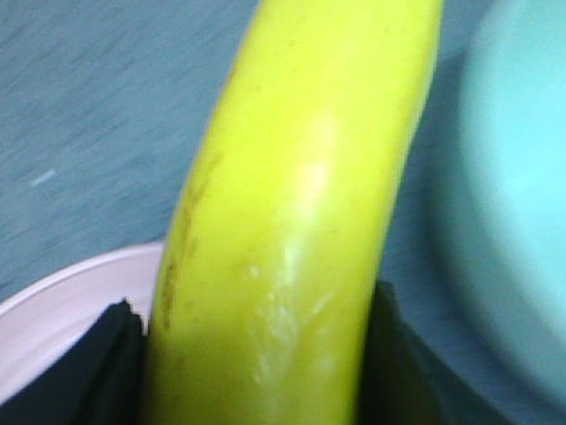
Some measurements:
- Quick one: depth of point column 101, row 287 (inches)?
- 9.3 inches.
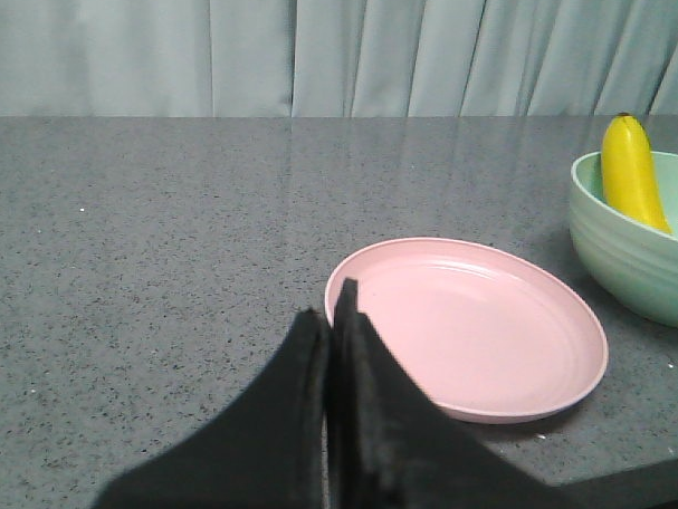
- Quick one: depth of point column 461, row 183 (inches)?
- 25.8 inches.
